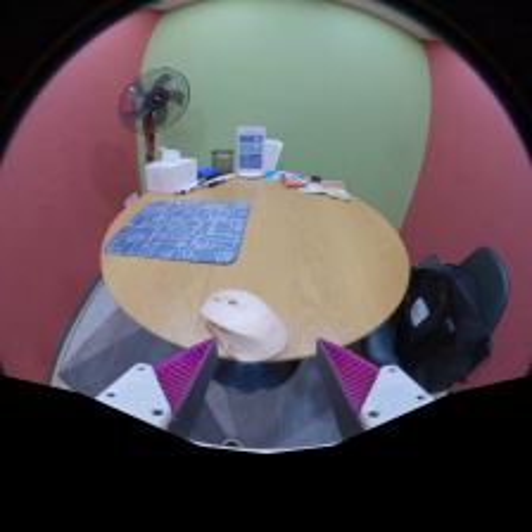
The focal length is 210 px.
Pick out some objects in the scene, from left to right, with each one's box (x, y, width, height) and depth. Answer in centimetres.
1. blue mouse pad: [104, 202, 145, 62]; 41.3 cm
2. white tissue box: [145, 159, 52, 36]; 54.9 cm
3. white computer mouse: [200, 290, 87, 71]; 21.1 cm
4. dark cup: [211, 150, 22, 23]; 69.2 cm
5. snack packet: [280, 171, 29, 17]; 67.8 cm
6. snack packet: [325, 188, 27, 12]; 67.7 cm

